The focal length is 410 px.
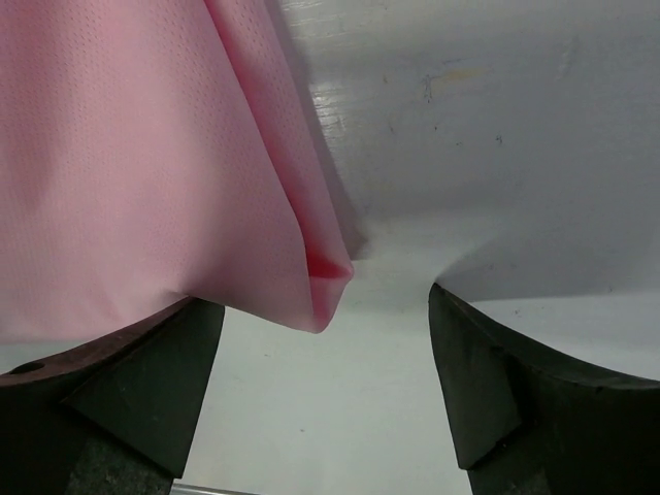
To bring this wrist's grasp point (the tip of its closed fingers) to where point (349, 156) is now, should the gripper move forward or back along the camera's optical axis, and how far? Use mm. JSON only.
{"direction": "back", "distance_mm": 33}

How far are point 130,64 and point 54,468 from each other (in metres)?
0.089

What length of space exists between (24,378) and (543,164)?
122 millimetres

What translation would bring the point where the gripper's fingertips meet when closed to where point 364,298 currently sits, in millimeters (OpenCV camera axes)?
(15, 2, 7)

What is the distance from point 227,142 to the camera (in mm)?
105

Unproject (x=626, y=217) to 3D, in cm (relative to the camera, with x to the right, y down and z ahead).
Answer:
(8.1, -0.8, 11.3)

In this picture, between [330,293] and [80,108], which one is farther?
[330,293]

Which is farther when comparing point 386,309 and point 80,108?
point 386,309

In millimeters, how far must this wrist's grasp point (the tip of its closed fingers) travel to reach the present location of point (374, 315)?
25

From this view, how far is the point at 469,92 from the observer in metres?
0.098

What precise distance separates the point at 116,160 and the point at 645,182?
0.149 metres

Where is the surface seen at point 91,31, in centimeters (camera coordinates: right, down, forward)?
(-6.1, -5.3, 9.9)

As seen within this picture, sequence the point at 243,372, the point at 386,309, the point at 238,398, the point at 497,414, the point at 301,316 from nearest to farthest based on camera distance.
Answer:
the point at 497,414 < the point at 301,316 < the point at 386,309 < the point at 243,372 < the point at 238,398

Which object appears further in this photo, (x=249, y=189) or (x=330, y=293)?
(x=330, y=293)

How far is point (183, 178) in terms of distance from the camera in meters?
0.113

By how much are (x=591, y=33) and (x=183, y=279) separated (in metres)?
0.127

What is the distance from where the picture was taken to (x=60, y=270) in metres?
0.157

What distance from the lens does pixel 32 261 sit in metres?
0.158

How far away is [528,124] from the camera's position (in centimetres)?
10.1

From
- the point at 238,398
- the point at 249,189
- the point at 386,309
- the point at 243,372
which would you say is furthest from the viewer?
the point at 238,398

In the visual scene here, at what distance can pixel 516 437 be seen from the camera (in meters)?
0.075

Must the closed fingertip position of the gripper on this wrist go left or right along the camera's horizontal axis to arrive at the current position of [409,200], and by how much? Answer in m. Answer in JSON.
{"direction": "right", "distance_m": 0.027}

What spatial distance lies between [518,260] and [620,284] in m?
0.034

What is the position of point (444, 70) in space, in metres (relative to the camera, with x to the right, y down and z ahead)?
(0.025, -0.042, 0.096)

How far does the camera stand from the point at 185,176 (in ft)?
0.369

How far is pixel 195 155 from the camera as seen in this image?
0.107 m

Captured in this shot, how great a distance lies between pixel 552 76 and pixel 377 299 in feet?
0.306
